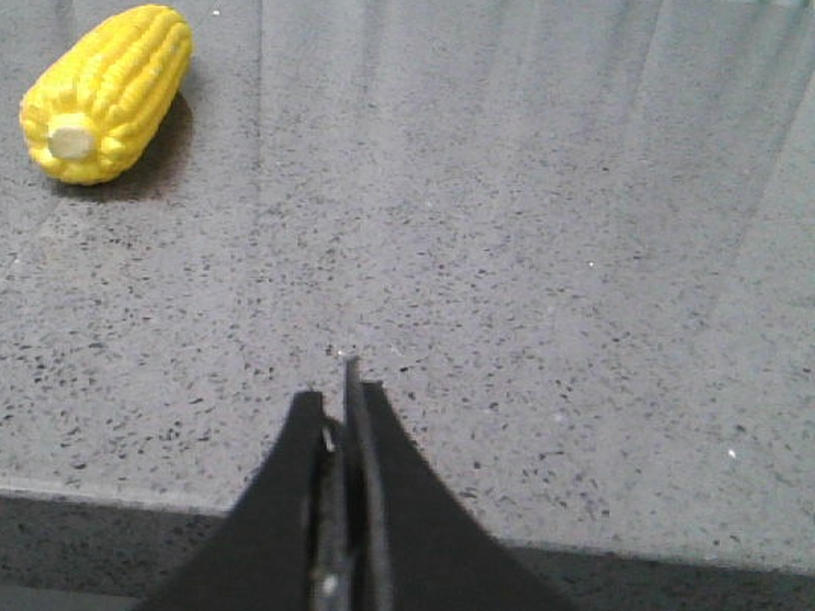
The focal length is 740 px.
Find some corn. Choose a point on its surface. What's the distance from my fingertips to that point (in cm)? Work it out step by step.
Where the fingertips would meet: pixel (346, 445), depth ≈ 11.7 cm
Corn: pixel (91, 115), depth ≈ 28.3 cm
Ahead = object depth - fingertip depth = 28.3 - 11.7 = 16.6 cm
Right of the fingertips ≈ -9.2 cm
Down from the fingertips ≈ -7.9 cm
Total distance = √(ahead² + right² + down²) = √(16.6² + (-9.2)² + (-7.9)²) = 20.6 cm
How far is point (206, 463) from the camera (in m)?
0.195
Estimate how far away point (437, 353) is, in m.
0.240
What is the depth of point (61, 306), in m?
0.245
